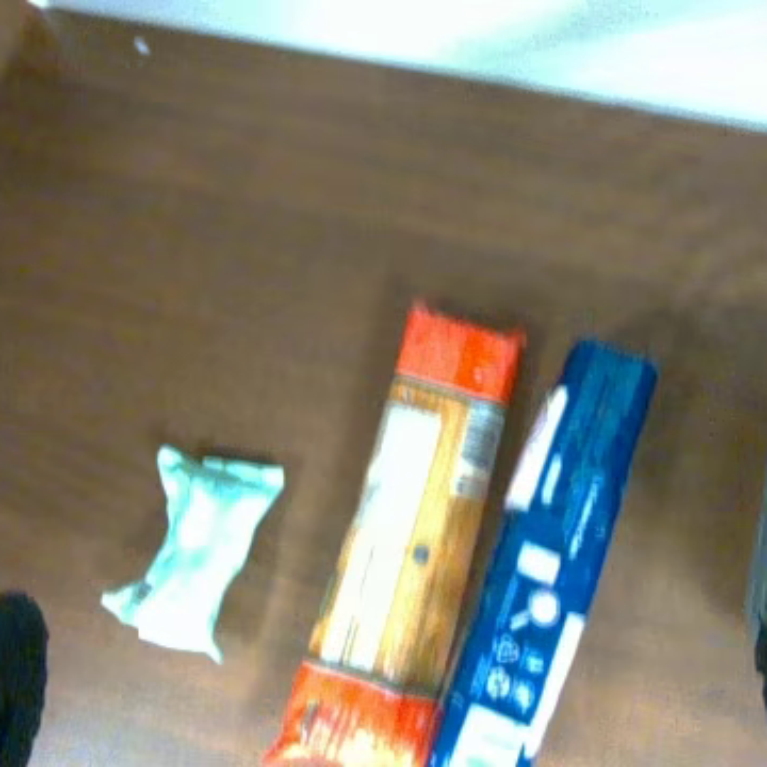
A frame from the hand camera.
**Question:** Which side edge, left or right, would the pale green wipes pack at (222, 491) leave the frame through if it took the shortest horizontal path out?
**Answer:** left

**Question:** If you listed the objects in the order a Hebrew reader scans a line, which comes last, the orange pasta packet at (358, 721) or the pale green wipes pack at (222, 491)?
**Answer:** the pale green wipes pack

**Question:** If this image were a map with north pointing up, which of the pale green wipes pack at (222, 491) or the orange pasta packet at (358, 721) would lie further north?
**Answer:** the pale green wipes pack

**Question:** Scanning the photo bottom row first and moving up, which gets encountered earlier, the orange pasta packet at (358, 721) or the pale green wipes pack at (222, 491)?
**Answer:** the orange pasta packet

